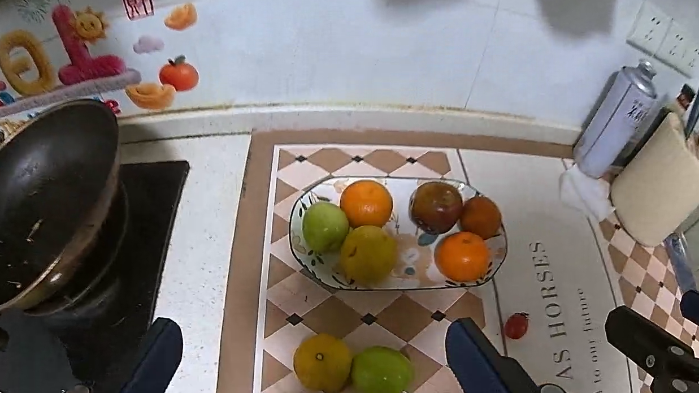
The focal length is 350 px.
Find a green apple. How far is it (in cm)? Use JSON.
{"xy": [326, 227], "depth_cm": 38.4}
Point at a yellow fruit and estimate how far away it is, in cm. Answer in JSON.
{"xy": [324, 359], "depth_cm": 30.4}
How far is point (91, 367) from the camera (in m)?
0.338
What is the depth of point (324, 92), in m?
0.497
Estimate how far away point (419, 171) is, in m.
0.496
